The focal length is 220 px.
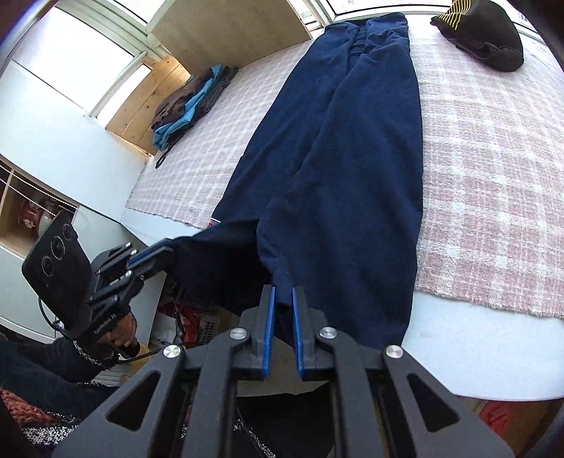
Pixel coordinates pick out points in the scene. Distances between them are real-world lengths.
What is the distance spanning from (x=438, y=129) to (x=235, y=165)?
306mm

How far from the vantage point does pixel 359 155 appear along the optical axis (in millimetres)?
202

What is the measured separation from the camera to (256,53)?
550mm

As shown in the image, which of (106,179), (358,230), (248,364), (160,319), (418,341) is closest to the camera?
(248,364)

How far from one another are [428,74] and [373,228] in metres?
0.282

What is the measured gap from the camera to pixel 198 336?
3.732 feet

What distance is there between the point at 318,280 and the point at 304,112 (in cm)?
23.7

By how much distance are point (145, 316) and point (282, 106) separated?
1.193 metres

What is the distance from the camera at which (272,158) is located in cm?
27.7

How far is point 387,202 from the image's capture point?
6.85 inches

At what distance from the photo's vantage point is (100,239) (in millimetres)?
681

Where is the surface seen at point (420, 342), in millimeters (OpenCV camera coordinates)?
(106, 83, 128)

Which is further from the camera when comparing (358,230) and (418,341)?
(358,230)

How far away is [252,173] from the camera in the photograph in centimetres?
28.4

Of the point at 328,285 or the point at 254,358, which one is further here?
the point at 328,285

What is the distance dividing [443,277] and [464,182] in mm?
95

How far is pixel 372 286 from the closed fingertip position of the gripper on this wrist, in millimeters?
78

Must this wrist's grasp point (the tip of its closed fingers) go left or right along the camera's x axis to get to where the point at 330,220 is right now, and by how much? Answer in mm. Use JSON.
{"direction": "right", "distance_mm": 41}

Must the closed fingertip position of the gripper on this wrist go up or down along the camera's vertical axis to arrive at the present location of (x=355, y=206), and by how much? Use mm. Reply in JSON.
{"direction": "up", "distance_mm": 62}

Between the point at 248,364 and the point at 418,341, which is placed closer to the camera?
the point at 248,364

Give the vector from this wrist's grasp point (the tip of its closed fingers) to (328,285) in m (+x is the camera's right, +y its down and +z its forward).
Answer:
(0.037, 0.005, 0.045)

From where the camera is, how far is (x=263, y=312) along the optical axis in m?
0.088

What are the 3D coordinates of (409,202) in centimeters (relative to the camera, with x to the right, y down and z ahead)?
(11.3, -2.9, 16.7)

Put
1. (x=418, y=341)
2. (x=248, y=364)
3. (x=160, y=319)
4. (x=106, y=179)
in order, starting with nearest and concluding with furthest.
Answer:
(x=248, y=364) → (x=418, y=341) → (x=106, y=179) → (x=160, y=319)

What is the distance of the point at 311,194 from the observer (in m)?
0.208

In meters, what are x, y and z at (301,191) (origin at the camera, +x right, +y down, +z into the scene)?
(0.019, -0.042, 0.209)
